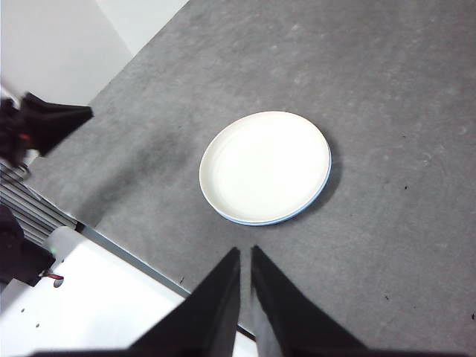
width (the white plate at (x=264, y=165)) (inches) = 7.8
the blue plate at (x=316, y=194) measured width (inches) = 7.8
